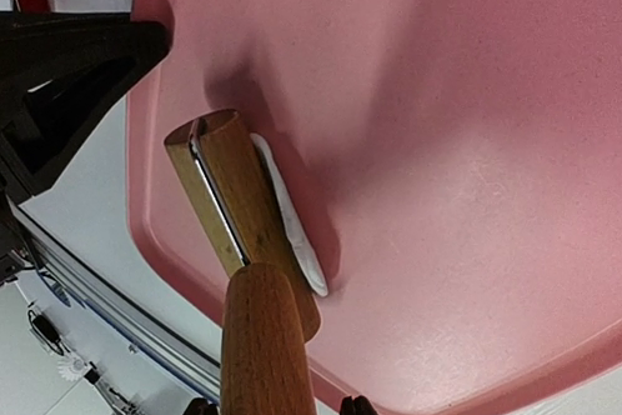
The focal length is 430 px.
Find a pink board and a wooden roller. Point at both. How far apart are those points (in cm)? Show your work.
Pink board: pixel (462, 71), depth: about 10.7 cm
Wooden roller: pixel (235, 176), depth: about 14.5 cm
Difference in the image plane: about 7.1 cm
Depth difference = 14.5 - 10.7 = 3.8 cm
Total distance = sqrt(difference in the image plane^2 + depth difference^2) = sqrt(7.1^2 + 3.8^2) = 8.1 cm
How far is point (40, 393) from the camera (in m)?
1.448
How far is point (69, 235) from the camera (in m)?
0.395
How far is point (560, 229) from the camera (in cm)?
11.4
